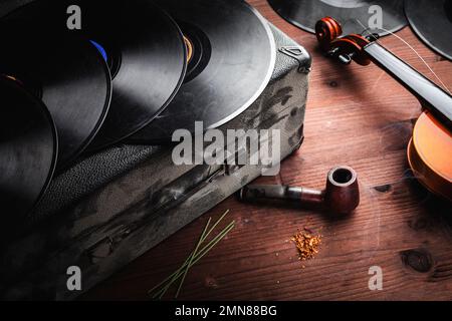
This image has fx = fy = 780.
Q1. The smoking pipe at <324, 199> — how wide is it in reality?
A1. About 1.7 inches.

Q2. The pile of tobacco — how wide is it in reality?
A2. About 1.3 inches.

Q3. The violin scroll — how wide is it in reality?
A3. About 1.4 inches.

